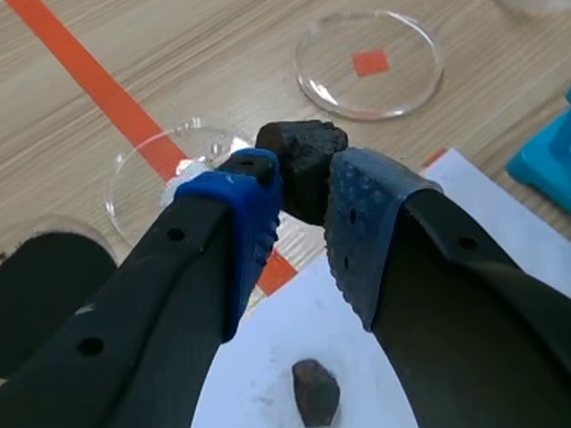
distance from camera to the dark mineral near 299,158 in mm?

Depth: 170 mm.

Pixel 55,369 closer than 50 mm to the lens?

No.

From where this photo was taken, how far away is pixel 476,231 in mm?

I'd say 115 mm.

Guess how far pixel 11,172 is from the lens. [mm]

Pixel 11,172 sits about 341 mm away.

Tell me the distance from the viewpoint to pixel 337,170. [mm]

Maybe 152 mm.

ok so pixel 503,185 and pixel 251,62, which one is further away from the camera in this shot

Pixel 251,62, I'd say.

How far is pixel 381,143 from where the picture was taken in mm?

I'd estimate 347 mm.

